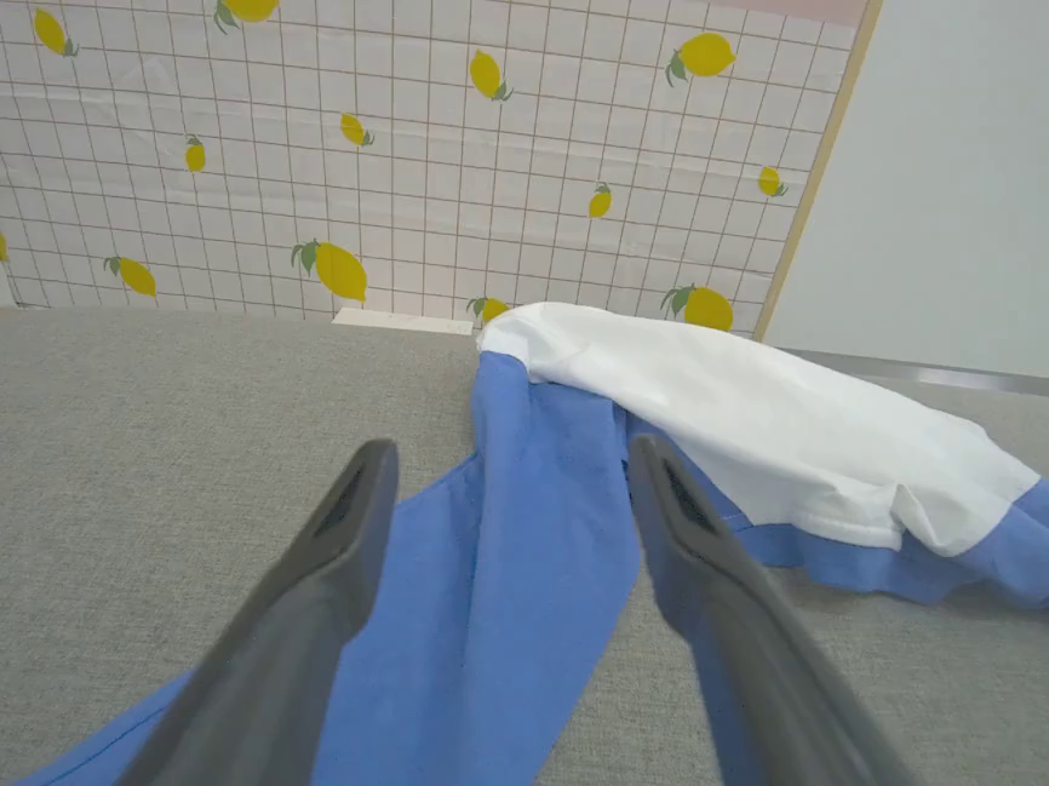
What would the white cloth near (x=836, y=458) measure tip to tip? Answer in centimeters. 26.1
